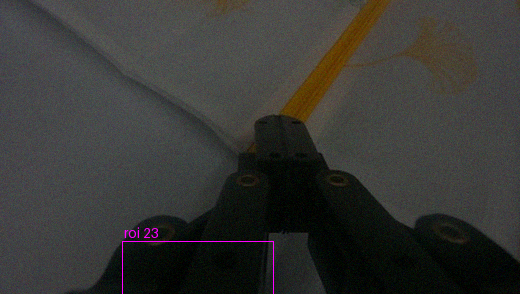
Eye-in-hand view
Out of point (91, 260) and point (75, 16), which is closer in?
Point (91, 260).
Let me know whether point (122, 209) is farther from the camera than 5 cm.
Yep.
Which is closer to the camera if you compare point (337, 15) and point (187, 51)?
Point (187, 51).
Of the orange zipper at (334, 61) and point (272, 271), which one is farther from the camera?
The orange zipper at (334, 61).
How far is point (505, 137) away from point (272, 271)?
13.2 cm.
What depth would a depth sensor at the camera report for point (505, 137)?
13.1 cm.
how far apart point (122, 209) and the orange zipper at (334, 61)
12.1 cm.
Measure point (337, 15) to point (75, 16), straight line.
14.2 cm.
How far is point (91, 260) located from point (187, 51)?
10.2 cm.
